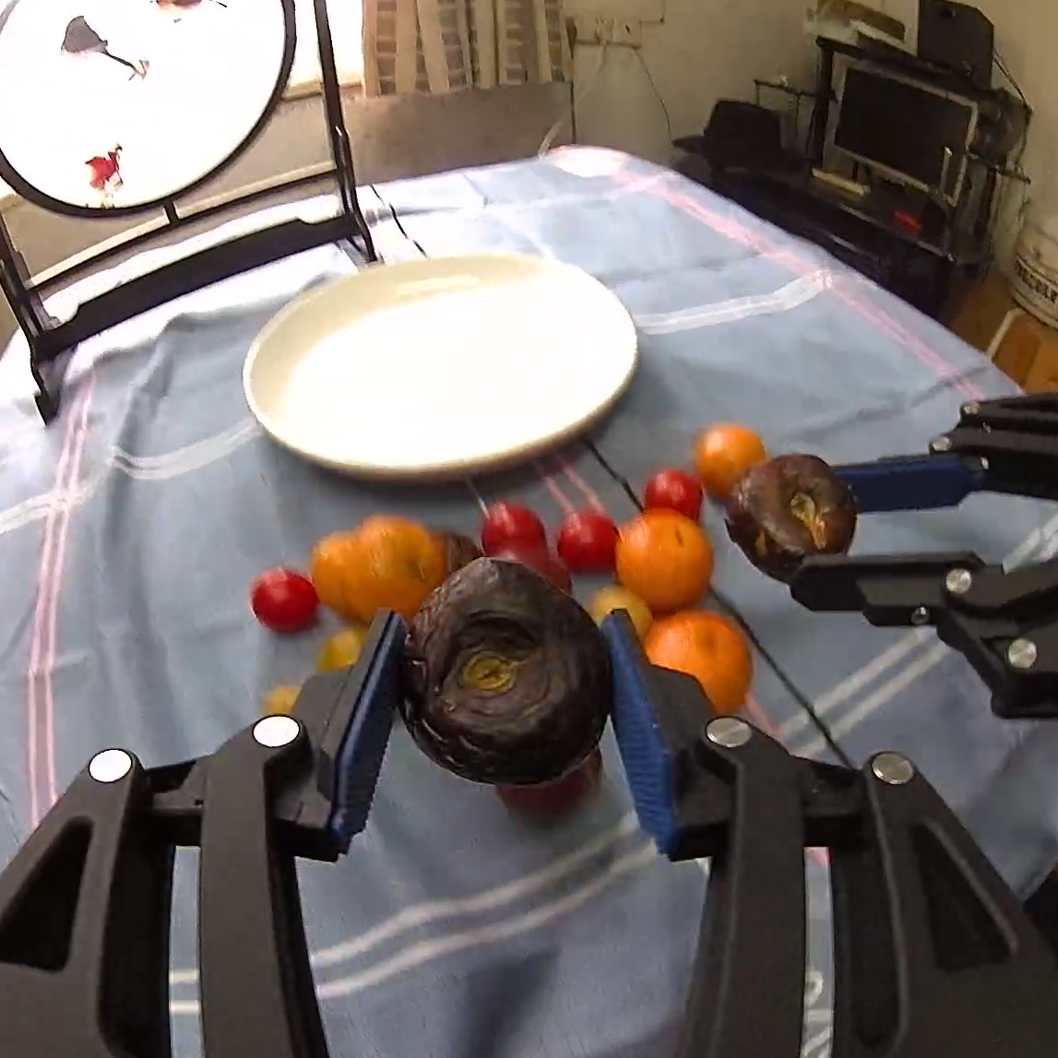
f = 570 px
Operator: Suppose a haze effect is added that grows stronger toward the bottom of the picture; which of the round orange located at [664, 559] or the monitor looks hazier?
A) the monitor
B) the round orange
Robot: B)
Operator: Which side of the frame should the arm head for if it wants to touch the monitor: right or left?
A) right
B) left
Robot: A)
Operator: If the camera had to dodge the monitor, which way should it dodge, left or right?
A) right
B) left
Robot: B)
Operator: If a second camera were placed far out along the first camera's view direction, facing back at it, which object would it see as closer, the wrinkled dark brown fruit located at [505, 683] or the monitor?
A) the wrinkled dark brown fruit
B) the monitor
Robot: B)
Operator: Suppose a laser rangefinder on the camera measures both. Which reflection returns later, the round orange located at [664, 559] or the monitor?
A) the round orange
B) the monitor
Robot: B)
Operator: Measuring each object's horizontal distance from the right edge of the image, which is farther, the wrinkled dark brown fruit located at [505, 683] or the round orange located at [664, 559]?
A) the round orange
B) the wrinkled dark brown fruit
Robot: B)
